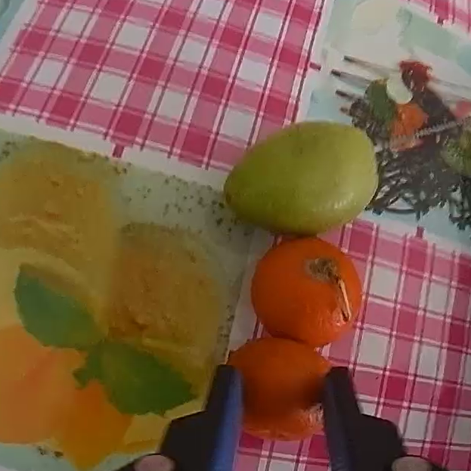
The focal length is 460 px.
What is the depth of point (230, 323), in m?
0.157
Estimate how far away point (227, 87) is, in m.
0.174
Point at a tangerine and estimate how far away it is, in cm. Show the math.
Pixel: (304, 285)
Edges: (253, 275), (360, 305)
Size in pixels = √((360 − 253)² + (305 − 275)²) = 111 px
Physical size ≈ 3.4 cm
Distance from the camera = focal length × physical size ÷ size in pixels = 460 × 3.4 ÷ 111 = 14.1 cm
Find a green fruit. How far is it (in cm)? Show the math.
Pixel: (308, 179)
Edges: (227, 178), (376, 178)
Size in pixels = 376 − 227 = 149 px
Physical size ≈ 4.9 cm
Distance from the camera = focal length × physical size ÷ size in pixels = 460 × 4.9 ÷ 149 = 15.1 cm
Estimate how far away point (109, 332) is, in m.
0.145
